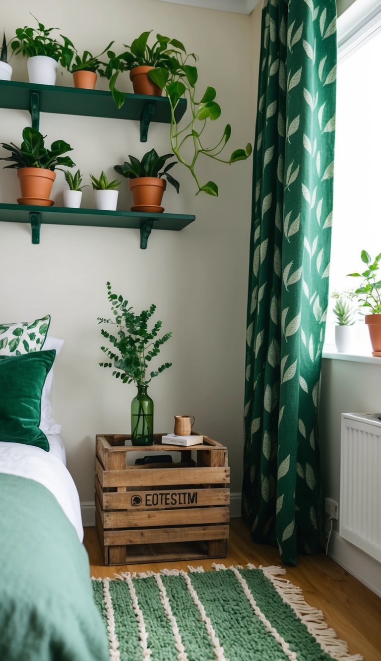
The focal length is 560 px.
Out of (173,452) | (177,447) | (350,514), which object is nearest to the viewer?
(350,514)

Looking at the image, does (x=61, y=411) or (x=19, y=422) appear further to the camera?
(x=61, y=411)

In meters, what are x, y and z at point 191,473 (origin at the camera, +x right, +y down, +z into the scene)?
(0.00, 0.58, 2.24)

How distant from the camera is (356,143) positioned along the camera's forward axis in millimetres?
2311

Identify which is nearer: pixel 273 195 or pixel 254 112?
pixel 273 195

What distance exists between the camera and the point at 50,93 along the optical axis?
8.07ft

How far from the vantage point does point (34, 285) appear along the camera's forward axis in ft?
8.66

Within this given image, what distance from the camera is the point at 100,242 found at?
8.89 feet

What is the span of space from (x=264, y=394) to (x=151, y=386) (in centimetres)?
66

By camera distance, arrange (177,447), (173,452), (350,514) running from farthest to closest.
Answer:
(173,452) > (177,447) > (350,514)

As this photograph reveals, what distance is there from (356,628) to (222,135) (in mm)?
2275

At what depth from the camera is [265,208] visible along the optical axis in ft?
7.86

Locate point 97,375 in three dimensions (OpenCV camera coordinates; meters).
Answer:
(-0.45, 0.22, 2.70)

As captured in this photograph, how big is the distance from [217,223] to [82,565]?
2.00m

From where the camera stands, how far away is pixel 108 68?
260 centimetres

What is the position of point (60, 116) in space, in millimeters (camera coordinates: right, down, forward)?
(-623, -1023, 2668)

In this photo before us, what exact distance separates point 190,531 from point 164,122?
194 centimetres

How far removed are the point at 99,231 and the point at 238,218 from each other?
2.36 ft

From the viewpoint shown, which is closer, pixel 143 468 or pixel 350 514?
pixel 350 514

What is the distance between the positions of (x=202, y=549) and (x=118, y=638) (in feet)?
2.51

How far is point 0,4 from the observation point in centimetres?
261

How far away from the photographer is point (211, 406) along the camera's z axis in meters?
2.85

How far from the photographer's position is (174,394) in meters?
2.81
